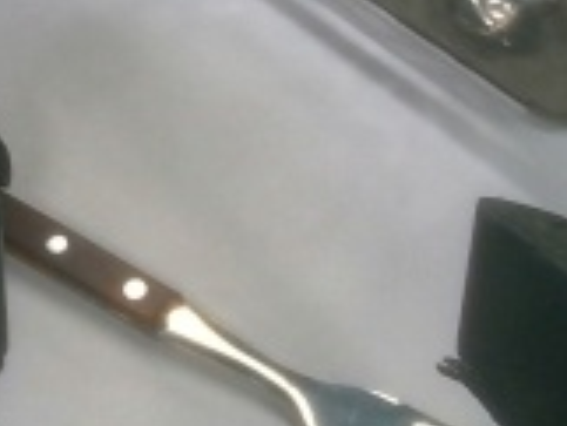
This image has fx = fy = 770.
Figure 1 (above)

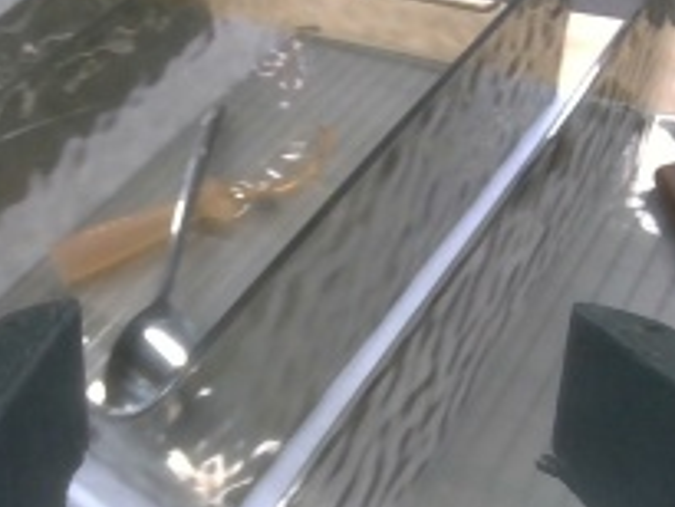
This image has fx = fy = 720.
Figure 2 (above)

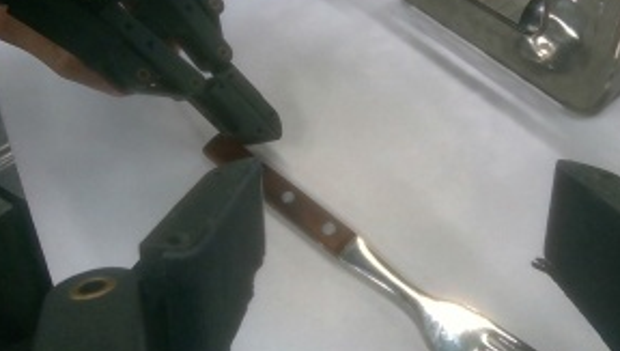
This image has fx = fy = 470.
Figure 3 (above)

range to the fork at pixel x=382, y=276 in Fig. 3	196 millimetres
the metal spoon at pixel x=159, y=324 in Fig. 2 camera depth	260 millimetres
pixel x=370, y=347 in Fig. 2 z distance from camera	261 millimetres
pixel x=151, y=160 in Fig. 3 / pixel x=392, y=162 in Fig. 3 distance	132 millimetres
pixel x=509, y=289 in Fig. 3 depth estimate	180 millimetres
